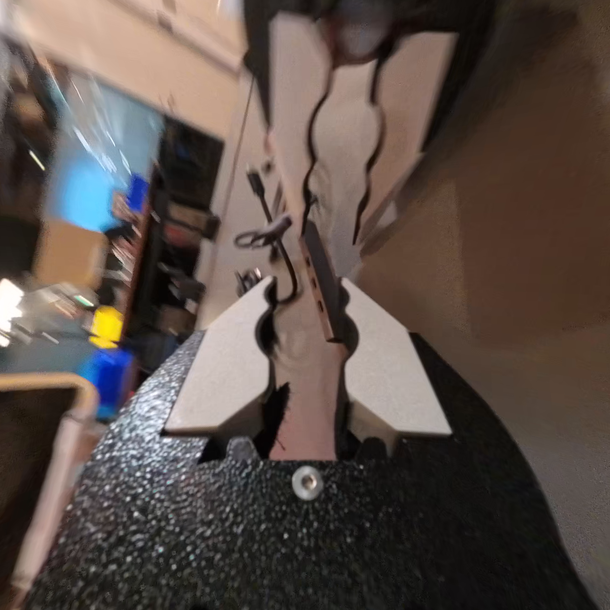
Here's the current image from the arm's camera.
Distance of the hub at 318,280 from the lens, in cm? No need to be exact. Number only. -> 17
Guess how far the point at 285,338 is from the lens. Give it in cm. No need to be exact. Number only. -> 24
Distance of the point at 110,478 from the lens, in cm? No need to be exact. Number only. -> 5
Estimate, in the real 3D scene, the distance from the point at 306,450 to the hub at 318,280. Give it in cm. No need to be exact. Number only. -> 12
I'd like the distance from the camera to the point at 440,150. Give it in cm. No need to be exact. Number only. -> 14
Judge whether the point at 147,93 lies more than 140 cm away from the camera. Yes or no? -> yes
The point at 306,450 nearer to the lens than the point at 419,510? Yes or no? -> no
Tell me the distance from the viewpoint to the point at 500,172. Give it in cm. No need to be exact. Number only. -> 11
